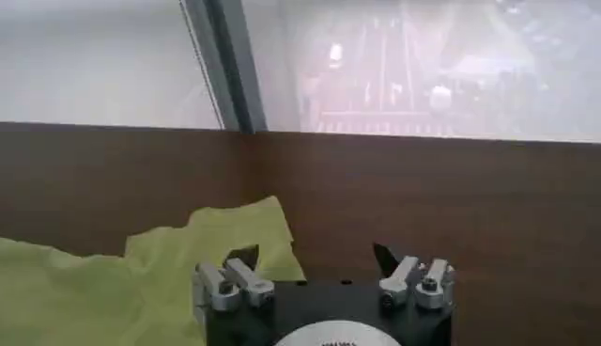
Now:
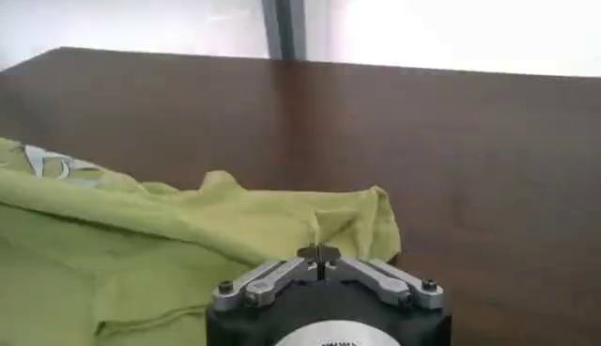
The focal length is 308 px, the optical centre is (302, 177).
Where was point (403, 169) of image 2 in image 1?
out of view
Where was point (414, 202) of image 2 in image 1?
out of view
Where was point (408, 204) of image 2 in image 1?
out of view
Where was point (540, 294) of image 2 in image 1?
out of view
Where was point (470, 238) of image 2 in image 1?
out of view
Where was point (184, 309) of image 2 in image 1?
out of view
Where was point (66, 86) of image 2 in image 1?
out of view
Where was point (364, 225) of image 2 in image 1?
out of view
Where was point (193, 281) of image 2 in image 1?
out of view
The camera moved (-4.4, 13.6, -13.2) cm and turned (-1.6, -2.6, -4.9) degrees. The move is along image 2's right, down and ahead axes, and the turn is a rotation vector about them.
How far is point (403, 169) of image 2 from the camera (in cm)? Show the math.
Match in image 1: out of view, so can't triangulate
Depth ≈ 35.2 cm
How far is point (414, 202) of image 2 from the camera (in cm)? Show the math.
Match in image 1: out of view, so can't triangulate
Depth ≈ 31.5 cm
